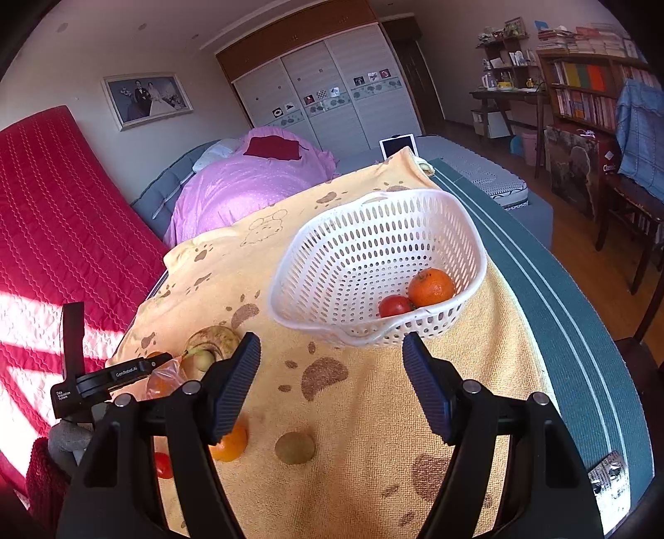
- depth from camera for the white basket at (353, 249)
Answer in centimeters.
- Roughly 29.6 centimeters.
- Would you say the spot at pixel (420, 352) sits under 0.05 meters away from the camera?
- No
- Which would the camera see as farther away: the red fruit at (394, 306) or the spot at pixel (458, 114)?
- Looks like the spot at pixel (458, 114).
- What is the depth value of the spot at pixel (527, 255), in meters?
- The spot at pixel (527, 255) sits about 0.216 meters away.
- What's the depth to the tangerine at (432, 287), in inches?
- It's about 7.6 inches away.
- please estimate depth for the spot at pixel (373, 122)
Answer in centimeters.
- That's 321.3 centimeters.
